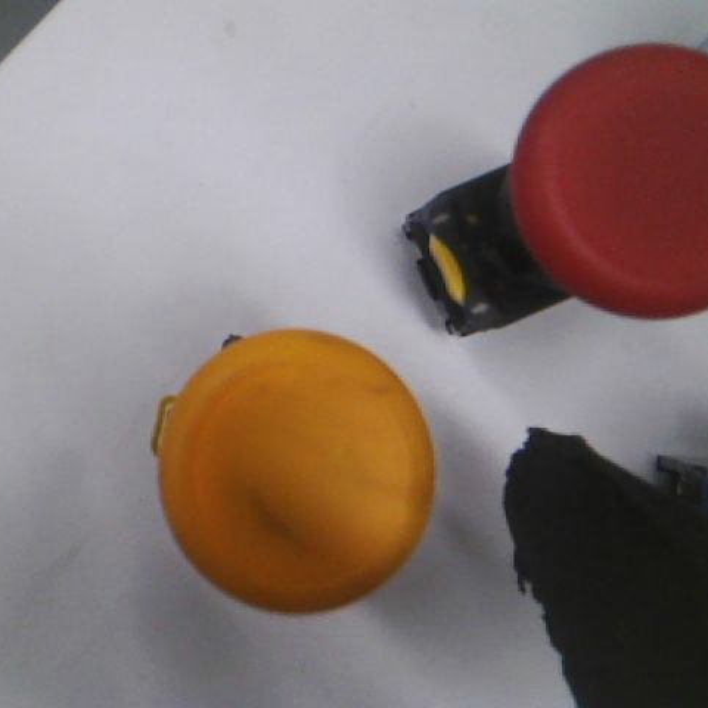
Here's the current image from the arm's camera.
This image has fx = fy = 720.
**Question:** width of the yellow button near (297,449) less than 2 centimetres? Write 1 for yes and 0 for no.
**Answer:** 0

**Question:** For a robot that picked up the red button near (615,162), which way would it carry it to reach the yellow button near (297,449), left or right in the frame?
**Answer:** left

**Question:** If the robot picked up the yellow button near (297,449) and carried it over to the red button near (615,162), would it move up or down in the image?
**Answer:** up

